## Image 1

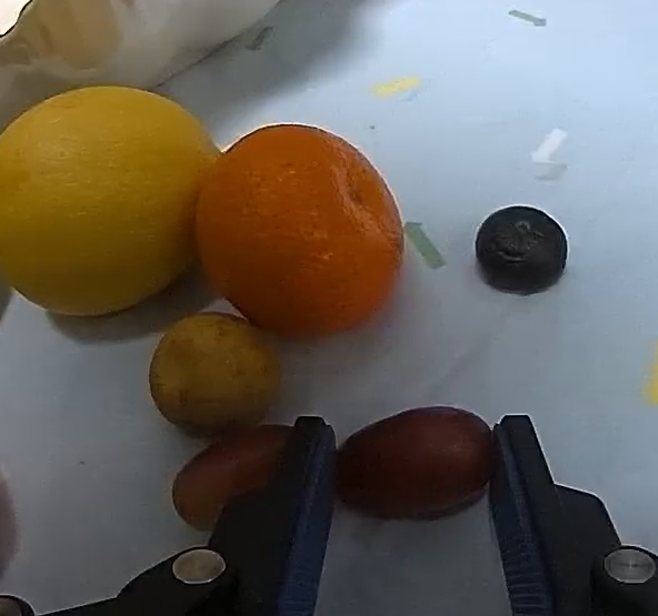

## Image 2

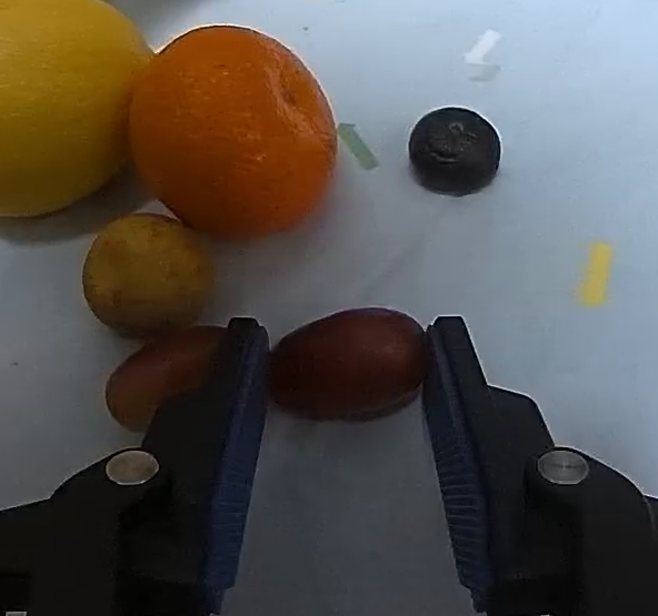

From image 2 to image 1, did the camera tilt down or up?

up

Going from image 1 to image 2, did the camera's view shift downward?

yes

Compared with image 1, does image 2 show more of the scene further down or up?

down

